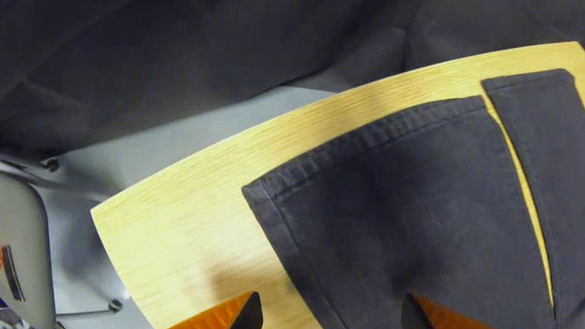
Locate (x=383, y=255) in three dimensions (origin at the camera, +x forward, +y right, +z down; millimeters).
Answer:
(172, 62, 72)

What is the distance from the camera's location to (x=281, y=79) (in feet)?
3.01

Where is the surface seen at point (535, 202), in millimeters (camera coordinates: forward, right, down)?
(180, 227, 36)

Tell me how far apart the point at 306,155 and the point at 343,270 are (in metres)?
0.09

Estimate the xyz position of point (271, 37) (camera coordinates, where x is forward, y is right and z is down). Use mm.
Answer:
(626, -65, -365)

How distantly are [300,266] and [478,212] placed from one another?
5.81 inches

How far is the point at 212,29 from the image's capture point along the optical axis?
52.2 centimetres

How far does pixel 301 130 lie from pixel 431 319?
15.5cm

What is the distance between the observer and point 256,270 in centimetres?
17.1

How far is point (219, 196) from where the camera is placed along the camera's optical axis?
180 mm

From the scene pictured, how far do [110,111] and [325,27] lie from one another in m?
0.71

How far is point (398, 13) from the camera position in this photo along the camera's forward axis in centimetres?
61.7

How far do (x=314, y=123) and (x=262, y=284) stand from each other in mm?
133

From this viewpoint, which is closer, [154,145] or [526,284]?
[526,284]

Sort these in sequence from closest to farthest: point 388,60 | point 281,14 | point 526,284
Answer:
point 526,284
point 281,14
point 388,60

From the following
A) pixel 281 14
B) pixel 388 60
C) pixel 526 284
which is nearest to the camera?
pixel 526 284

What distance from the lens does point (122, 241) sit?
0.557 feet

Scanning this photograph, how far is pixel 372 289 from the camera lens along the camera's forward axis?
16.7 centimetres

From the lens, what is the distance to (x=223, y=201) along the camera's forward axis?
0.589ft

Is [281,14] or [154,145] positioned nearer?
[281,14]

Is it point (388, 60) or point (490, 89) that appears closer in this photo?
point (490, 89)

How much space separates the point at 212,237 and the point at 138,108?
31.93 inches

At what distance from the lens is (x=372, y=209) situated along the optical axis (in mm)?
179
